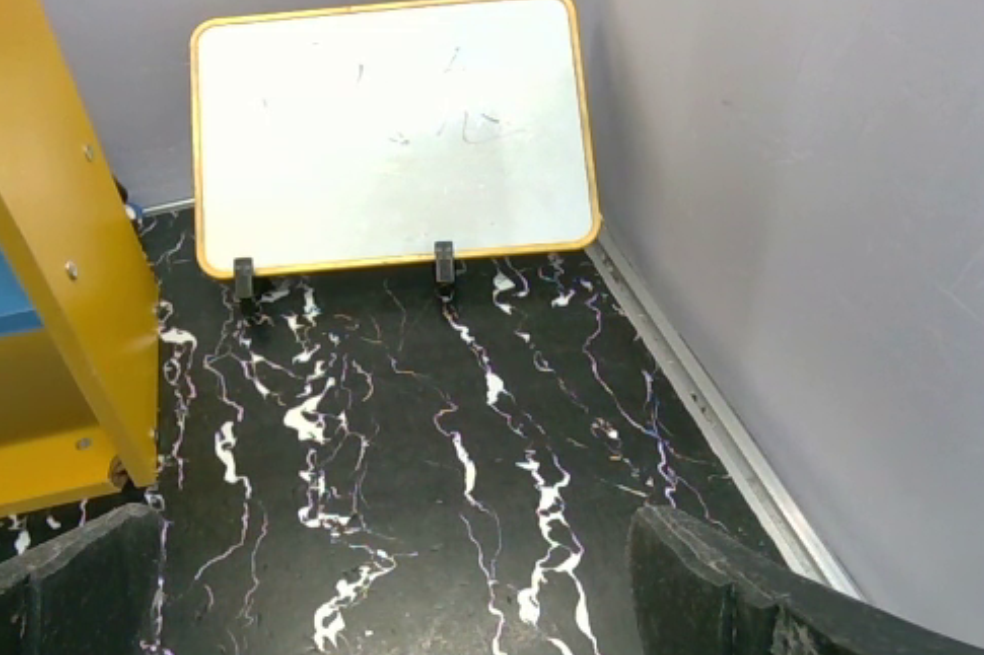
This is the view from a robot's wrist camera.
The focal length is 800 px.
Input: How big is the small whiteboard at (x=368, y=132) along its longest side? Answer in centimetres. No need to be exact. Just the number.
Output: 29
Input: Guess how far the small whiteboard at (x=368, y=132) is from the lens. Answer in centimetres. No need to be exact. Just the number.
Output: 60
